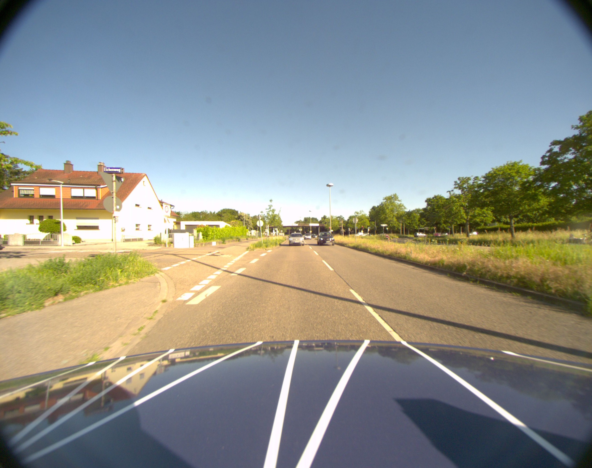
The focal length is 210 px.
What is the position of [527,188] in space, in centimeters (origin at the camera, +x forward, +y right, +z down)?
(2322, 2571, -528)

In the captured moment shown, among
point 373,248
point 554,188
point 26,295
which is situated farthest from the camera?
point 554,188

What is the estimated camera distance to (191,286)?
6.35m

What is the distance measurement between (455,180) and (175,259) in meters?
44.4

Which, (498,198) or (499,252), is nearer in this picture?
(499,252)

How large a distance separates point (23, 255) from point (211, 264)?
35.4ft

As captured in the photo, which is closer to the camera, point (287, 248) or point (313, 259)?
point (313, 259)

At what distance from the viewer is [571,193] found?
63.2ft

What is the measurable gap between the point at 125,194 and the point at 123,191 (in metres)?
0.62

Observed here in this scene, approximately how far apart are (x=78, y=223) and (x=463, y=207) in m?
55.0

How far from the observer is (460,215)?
36.4 m

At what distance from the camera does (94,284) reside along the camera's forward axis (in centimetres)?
516

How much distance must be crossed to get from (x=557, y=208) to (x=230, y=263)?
3407 cm

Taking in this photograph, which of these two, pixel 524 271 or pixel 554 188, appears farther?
pixel 554 188

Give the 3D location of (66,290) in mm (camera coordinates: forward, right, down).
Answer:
(4656, -5167, 1207)

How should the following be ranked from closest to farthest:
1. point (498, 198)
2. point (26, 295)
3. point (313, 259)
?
point (26, 295) → point (313, 259) → point (498, 198)

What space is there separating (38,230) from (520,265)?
1288 inches

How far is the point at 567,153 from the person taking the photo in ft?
65.1

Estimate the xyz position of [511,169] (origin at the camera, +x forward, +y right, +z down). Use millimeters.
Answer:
(26402, 27196, -8443)

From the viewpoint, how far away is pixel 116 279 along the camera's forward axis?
18.7ft

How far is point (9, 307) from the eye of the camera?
3771 mm

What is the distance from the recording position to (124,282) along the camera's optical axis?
606 cm

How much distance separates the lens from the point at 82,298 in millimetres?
4789
